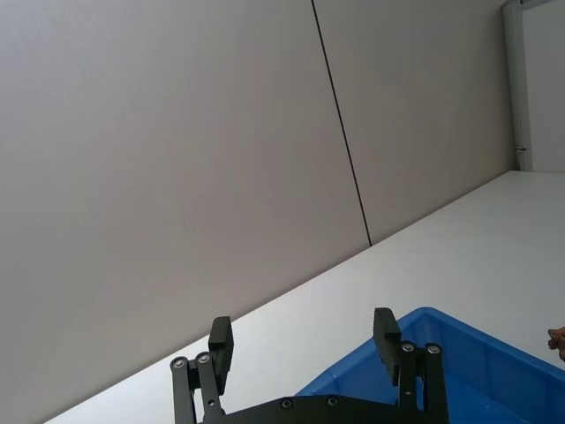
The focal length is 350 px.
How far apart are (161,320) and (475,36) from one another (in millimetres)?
756

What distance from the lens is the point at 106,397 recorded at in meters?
0.438

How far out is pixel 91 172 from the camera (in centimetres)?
42.7

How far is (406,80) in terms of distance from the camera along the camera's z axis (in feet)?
2.048

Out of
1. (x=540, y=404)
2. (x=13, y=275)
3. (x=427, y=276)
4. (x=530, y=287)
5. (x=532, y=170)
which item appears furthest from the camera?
(x=532, y=170)

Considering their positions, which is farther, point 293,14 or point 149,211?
point 293,14

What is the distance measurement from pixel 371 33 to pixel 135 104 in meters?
0.396

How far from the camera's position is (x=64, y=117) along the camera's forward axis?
40.9cm

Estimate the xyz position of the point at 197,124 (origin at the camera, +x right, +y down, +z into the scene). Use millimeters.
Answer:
(-120, -113, 480)

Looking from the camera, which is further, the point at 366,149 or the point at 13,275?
the point at 366,149

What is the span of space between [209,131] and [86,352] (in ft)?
1.103

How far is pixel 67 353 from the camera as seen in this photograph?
43.9 centimetres

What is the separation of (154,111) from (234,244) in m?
0.217

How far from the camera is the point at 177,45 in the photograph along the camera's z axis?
45.5cm

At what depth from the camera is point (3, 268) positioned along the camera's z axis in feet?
1.296

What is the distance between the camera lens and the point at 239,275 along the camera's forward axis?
0.537 m

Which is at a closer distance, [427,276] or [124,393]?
[124,393]

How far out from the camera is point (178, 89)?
1.518 feet

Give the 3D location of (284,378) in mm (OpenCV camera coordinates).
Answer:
(1, 199, 401)

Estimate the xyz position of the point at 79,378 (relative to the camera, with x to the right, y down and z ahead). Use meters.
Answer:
(-0.267, 0.224, 0.449)

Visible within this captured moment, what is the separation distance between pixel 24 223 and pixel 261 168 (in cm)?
30.8

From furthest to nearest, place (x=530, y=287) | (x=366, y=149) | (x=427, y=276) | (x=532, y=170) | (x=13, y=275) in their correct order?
(x=532, y=170), (x=366, y=149), (x=427, y=276), (x=530, y=287), (x=13, y=275)

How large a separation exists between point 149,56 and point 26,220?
24.8cm
